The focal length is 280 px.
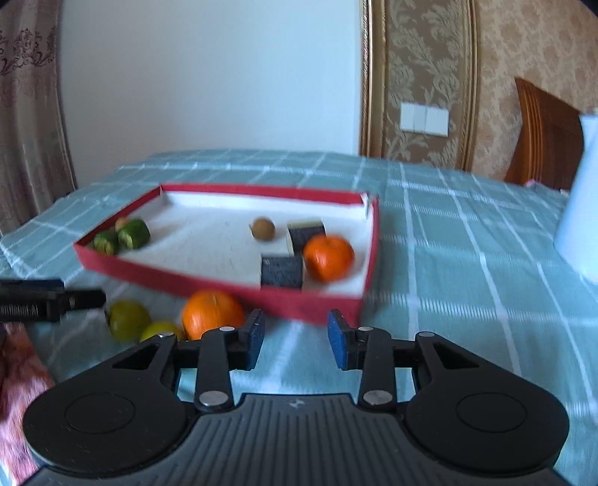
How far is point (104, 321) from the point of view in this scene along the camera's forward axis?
19.7 cm

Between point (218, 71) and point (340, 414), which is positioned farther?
point (218, 71)

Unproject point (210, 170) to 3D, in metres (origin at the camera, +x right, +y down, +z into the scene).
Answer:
(-0.180, -0.166, 0.551)

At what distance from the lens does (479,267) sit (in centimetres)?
25.8

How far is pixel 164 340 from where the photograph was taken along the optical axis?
0.08 metres

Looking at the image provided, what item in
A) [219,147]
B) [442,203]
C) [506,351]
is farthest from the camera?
[219,147]

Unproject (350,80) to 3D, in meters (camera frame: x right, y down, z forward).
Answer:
(0.172, -0.544, 0.772)

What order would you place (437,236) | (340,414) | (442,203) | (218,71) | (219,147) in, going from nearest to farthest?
(340,414) < (437,236) < (442,203) < (218,71) < (219,147)

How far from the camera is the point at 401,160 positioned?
0.83 metres

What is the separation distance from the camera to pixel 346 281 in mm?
243

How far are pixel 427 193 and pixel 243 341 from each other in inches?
17.32

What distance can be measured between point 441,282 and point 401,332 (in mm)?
82

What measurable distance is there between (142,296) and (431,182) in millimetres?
505

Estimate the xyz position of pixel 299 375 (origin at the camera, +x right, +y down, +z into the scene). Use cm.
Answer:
(0.2, 8.1, 16.6)

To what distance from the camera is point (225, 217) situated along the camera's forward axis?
34.9 cm

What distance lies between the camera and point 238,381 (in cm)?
16.2

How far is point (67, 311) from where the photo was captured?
5.80 inches

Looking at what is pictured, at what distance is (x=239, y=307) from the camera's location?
0.18 meters

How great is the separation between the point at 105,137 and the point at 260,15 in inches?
29.81

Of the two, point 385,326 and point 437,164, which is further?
point 437,164

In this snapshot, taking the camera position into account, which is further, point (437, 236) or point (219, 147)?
point (219, 147)

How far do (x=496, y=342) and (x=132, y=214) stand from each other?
1.438ft

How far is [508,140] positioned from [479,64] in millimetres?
323
